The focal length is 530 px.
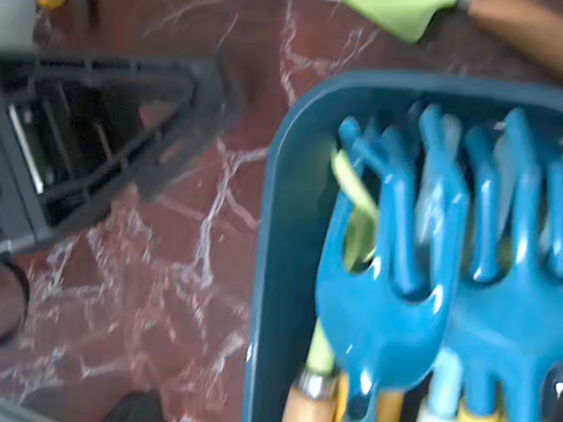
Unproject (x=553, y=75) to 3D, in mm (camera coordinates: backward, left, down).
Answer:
(-240, -134, -61)

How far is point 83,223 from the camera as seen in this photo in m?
0.205

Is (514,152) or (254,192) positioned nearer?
(514,152)

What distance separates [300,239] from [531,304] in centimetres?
11.7

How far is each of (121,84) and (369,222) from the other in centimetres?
11.5

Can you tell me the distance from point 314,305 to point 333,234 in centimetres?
6.5

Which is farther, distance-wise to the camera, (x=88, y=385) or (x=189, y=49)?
(x=88, y=385)

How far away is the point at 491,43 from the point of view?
0.832 ft

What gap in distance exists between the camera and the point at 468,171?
0.681ft

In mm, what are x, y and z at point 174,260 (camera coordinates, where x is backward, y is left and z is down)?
(-379, 68, 27)

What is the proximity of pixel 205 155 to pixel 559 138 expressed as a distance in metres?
0.221

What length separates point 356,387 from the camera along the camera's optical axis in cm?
23.4

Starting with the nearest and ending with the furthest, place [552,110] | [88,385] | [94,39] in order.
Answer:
[552,110], [94,39], [88,385]

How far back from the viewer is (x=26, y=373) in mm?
469

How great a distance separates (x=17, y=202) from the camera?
196 millimetres

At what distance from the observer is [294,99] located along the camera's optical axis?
31.6 centimetres

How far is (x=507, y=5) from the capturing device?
0.226 metres

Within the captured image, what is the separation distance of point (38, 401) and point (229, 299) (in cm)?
20.1

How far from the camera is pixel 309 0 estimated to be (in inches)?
11.90

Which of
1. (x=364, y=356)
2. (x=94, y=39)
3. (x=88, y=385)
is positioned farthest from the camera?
(x=88, y=385)

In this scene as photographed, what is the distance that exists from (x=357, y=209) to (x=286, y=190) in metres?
0.039

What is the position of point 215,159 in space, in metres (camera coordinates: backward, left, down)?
(-0.351, 0.040, -0.033)

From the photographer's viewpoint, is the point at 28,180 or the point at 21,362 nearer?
the point at 28,180
